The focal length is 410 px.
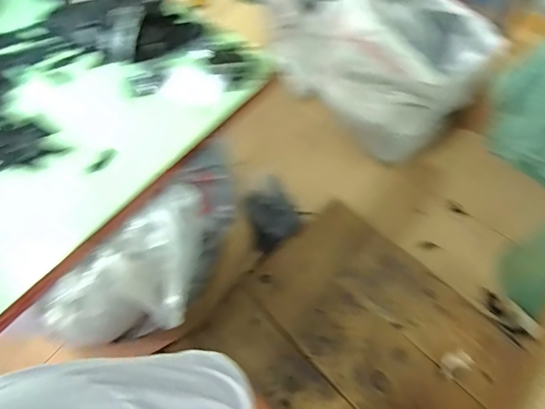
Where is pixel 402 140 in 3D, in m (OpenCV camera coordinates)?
(0.549, -0.271, 1.732)

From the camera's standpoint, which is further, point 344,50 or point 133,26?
point 344,50

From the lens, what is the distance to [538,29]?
4.715 feet

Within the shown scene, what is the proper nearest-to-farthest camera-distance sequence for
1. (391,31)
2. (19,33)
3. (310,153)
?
(19,33) → (391,31) → (310,153)

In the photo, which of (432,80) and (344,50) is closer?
(432,80)

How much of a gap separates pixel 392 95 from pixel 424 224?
53.9cm

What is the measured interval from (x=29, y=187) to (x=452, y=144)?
5.017 feet

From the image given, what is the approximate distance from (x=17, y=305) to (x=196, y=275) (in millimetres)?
410

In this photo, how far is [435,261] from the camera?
1.59 meters

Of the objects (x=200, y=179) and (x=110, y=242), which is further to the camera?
(x=200, y=179)

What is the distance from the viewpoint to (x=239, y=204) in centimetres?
160.8

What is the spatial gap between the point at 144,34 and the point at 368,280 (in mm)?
1065

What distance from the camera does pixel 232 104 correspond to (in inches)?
41.68

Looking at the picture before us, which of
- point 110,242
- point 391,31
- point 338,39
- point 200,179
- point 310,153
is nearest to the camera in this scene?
point 110,242

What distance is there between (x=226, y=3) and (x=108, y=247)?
186.9 centimetres

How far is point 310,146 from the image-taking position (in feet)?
6.04

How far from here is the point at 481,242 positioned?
1.58m

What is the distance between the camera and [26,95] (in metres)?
1.11

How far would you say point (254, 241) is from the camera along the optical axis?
1.69 metres

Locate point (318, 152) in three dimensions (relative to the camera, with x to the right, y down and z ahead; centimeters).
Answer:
(20.4, -23.3, 184.3)

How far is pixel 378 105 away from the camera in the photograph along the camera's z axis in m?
1.71

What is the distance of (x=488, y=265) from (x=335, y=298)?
62.0cm

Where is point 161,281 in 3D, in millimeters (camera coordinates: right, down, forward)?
(-252, 175, 934)
